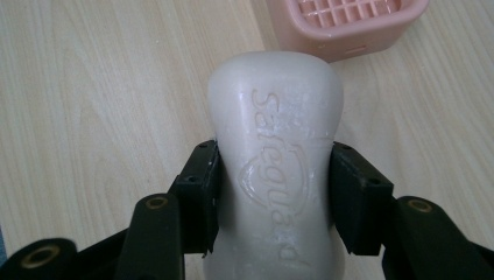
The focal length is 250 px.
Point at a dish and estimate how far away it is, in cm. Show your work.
Location: (343, 26)
Opposite edges: (275, 30), (404, 30)
Size in the image = 404 - 275 = 129 px
True size ~ 8.0 cm
Distance from the camera = focal length * true size / size in the image = 250 * 8.0 / 129 = 15.5 cm
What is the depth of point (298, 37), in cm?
14.7
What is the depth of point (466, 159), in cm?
16.8
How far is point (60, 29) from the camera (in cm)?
17.4
